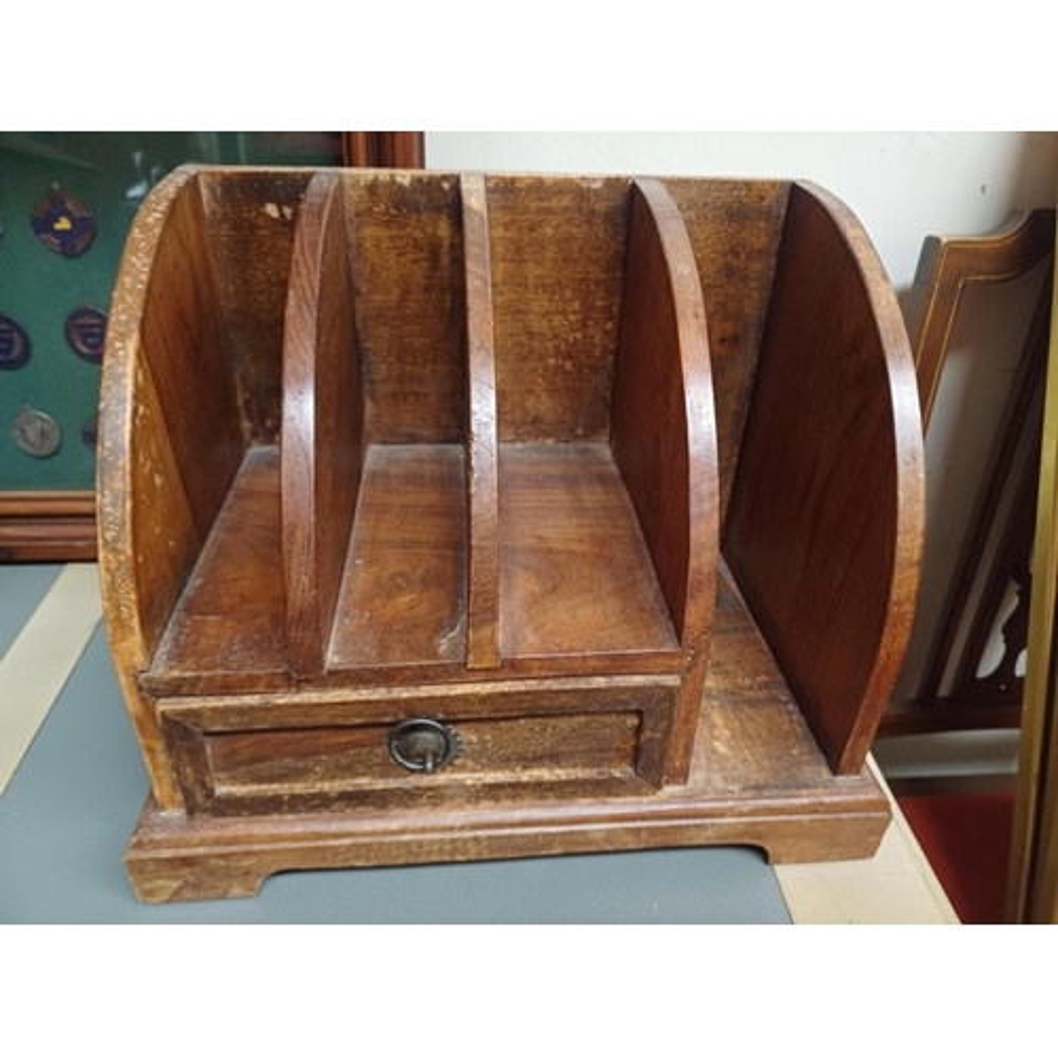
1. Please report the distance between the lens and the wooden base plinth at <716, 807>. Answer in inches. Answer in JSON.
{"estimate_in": 23.7}
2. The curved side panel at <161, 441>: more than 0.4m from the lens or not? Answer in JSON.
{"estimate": true}
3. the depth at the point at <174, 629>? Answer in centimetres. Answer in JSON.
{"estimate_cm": 56.2}
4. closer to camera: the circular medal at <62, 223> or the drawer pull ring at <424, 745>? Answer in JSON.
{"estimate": "drawer pull ring"}
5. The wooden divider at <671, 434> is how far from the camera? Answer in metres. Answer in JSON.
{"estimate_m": 0.576}
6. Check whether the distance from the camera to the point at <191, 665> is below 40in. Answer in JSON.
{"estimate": true}
